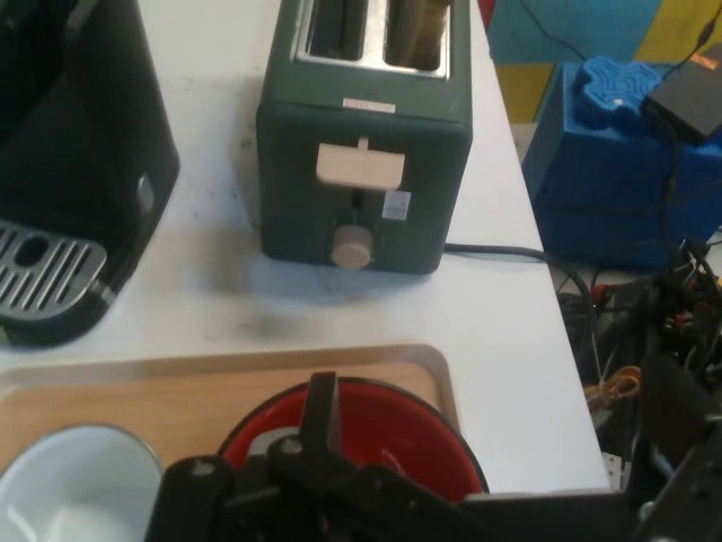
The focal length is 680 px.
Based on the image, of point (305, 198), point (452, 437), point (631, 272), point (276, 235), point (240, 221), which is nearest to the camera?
point (452, 437)

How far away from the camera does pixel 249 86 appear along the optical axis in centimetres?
63.9

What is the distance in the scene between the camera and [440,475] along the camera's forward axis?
38.9 centimetres

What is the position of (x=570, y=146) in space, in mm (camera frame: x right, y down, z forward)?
(311, -185, 1024)

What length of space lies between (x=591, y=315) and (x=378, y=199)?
1.306ft

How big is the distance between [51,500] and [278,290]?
204 mm

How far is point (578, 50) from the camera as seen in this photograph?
1.309m

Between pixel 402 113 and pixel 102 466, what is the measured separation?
0.258 metres

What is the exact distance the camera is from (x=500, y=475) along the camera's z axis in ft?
1.453

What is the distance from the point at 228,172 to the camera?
0.574 metres

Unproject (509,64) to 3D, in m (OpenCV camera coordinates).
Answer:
(0.286, -0.399, 1.334)

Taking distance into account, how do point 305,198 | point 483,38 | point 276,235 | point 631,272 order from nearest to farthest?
point 305,198, point 276,235, point 483,38, point 631,272

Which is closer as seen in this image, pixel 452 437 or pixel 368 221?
pixel 452 437

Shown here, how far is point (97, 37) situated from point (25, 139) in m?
0.090

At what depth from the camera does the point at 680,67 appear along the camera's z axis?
1.014 metres

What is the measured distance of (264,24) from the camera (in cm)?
69.3

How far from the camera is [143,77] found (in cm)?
47.4

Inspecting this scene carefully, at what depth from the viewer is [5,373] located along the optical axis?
0.439m

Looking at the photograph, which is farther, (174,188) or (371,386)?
(174,188)

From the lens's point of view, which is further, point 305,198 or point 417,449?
point 305,198

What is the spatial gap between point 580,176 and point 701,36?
18.66 inches

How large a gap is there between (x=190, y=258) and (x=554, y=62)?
40.62 inches

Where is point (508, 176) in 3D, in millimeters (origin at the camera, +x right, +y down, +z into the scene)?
(127, -81, 595)
